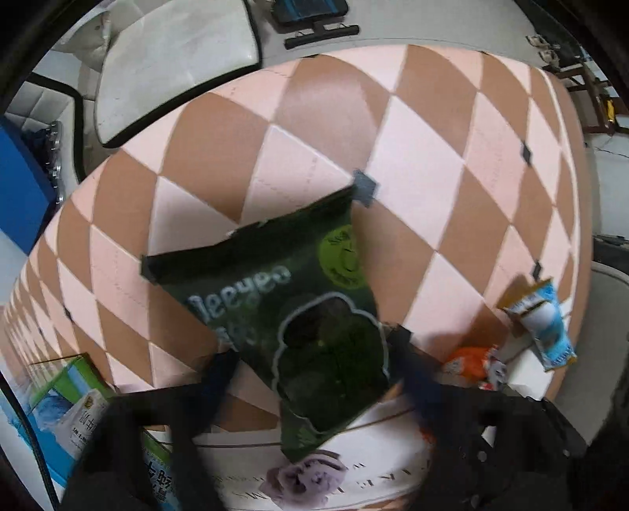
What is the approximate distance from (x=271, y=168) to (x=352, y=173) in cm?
3.1

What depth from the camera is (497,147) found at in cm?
8.3

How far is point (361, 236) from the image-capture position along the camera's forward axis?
0.309ft

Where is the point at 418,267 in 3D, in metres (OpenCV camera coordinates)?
(0.044, 0.001, 0.098)

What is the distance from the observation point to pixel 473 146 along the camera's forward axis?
0.272ft

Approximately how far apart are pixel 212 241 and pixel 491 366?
16.5 cm

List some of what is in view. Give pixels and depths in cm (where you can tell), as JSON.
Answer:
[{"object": "purple soft toy", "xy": [307, 479]}, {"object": "white mat", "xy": [374, 444], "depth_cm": 13.6}, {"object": "green snack bag", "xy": [314, 334]}, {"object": "checkered table", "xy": [393, 137], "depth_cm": 8.3}, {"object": "blue-green carton", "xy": [66, 397]}]

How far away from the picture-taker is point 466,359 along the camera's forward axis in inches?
4.44

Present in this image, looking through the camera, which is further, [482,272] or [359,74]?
[482,272]

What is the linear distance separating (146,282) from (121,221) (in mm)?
33

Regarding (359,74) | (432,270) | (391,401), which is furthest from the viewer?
(391,401)

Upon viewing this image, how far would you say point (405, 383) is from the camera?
8.0 cm

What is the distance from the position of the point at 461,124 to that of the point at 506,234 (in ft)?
0.197

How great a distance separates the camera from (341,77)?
74 mm

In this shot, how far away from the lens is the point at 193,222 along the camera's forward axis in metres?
0.089

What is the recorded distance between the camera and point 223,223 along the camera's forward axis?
9.0 cm

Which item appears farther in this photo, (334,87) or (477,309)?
(477,309)

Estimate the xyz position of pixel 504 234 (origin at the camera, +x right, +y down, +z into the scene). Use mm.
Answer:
(97, -16, 95)
